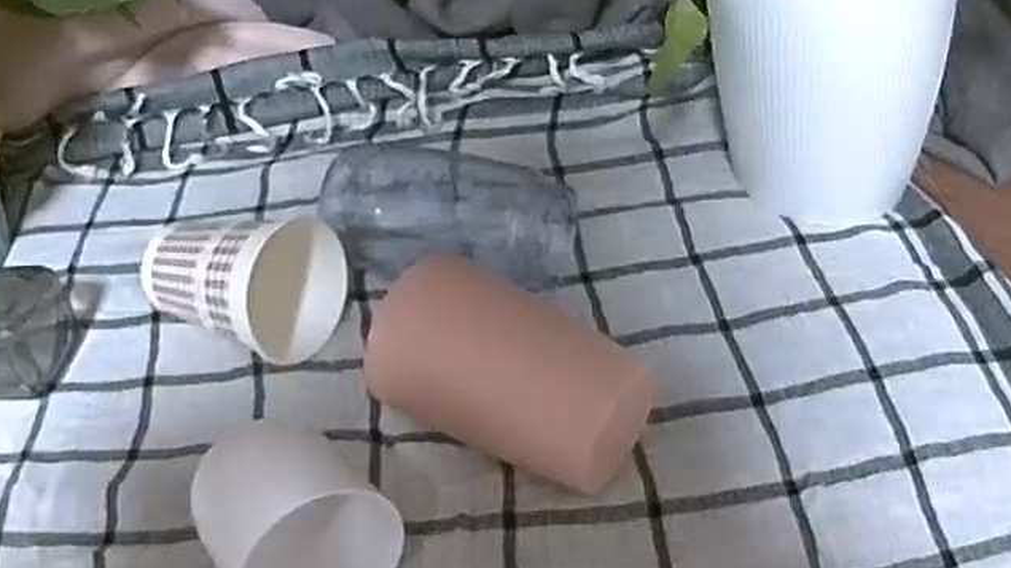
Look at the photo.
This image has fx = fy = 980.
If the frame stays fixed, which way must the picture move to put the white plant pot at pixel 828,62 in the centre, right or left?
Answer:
Left
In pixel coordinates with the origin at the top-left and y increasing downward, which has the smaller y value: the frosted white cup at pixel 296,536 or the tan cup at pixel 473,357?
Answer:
The tan cup
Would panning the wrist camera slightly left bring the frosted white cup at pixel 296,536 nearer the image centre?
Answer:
Yes
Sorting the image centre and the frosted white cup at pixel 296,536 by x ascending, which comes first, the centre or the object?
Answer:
The object
